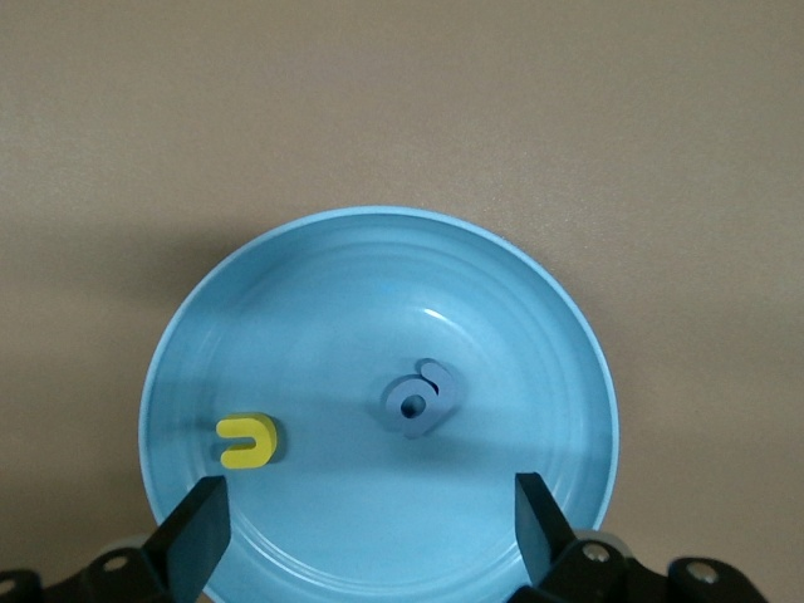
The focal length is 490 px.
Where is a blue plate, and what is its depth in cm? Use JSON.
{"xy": [324, 314], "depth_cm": 21.1}
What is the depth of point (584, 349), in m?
0.200
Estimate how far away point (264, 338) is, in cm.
21.1
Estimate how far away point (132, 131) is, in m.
0.207
